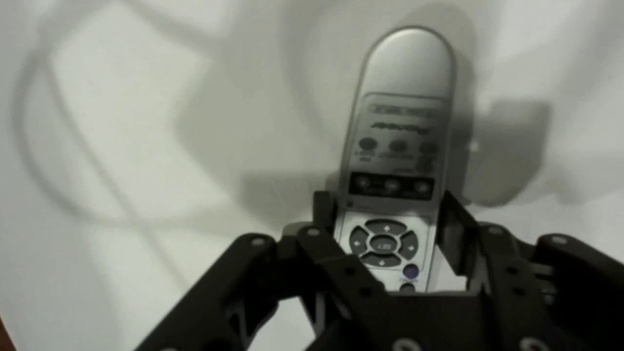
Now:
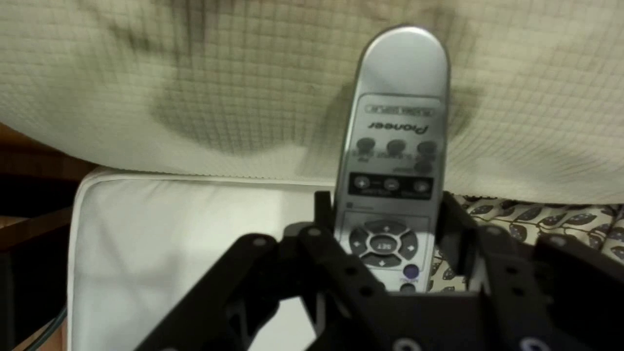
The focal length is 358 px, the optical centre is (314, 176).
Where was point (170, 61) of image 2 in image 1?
out of view
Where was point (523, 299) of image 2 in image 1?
on the gripper
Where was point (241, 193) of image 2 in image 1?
out of view
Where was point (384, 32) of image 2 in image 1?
moved
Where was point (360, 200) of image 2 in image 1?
moved
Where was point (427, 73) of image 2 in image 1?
moved
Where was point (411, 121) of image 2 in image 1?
moved
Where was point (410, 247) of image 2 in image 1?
moved
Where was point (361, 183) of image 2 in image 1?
moved
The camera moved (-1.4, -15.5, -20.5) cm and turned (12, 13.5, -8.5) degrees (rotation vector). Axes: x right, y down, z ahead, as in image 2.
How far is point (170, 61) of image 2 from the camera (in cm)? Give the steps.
Same point in image 1: out of view, so can't triangulate
Depth by eye: about 18.0 cm
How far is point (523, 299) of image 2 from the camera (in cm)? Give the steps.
Same point in image 1: it moves with the camera, so can't triangulate
Depth by eye: about 8.5 cm
